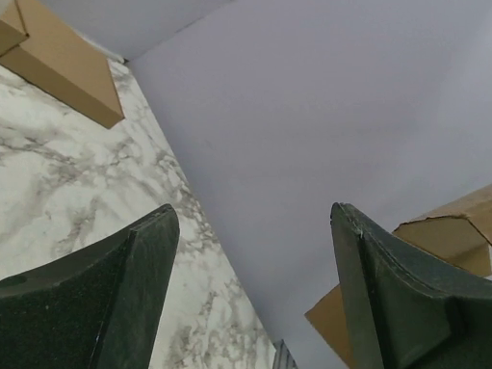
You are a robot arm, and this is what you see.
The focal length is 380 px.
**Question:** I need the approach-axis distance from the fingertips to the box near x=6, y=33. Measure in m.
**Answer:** 0.281 m.

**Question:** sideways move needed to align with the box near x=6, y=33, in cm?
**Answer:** Should be 27.2 cm to the left.

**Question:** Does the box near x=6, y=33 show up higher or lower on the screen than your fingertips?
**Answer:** The box near x=6, y=33 is higher in the picture.

